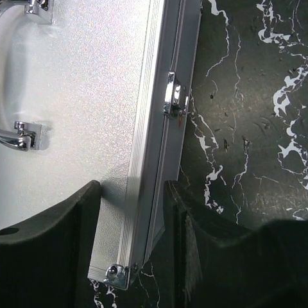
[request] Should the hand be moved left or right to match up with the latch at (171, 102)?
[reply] right
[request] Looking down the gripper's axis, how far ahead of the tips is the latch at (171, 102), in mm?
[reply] around 47 millimeters
